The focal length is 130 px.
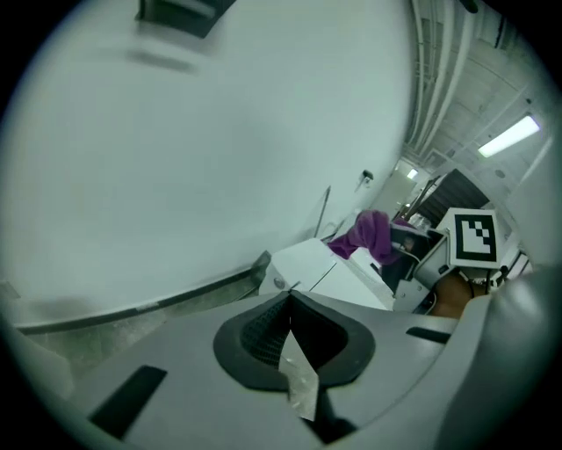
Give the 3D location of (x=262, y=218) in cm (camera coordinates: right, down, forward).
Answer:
(-11.3, -2.6, 66.3)

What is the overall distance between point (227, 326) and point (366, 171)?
173.0cm

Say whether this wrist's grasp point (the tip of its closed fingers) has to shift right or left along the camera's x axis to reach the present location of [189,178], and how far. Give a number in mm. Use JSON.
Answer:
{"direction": "left", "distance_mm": 268}

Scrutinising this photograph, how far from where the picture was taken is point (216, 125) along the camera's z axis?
264 mm

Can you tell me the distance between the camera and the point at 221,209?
45.7 cm

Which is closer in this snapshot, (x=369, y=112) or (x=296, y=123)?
(x=296, y=123)

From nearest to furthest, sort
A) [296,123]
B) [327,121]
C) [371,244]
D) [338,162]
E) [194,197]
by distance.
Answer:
1. [371,244]
2. [194,197]
3. [296,123]
4. [327,121]
5. [338,162]

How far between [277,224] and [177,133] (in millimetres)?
651

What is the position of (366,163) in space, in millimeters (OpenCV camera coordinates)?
(890, -647, 1233)

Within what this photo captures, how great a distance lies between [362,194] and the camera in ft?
6.52

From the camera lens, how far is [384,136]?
3.576 ft

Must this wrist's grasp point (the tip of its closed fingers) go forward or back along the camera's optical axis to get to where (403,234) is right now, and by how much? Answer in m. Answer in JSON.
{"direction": "forward", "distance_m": 0.044}

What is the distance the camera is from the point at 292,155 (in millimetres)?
512

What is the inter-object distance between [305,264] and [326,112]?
25.13 inches

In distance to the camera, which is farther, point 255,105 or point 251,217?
point 251,217

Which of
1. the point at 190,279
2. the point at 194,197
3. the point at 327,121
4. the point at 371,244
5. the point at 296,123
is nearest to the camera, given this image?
the point at 371,244

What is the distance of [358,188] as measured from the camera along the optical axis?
158.6 cm

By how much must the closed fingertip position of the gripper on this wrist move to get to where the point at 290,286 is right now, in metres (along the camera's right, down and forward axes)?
(0.010, 0.146, 0.288)

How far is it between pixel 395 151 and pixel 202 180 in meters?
3.35

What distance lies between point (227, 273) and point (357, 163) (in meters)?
1.37

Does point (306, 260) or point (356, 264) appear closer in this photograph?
point (306, 260)

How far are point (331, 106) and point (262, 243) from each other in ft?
2.65

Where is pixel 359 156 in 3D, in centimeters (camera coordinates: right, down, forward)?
(65.3, -58.0, 99.2)

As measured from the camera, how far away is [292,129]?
1.384 ft

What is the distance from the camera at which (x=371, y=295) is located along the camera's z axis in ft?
1.81

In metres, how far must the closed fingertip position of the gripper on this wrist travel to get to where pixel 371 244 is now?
0.15

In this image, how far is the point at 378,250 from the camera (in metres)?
0.18
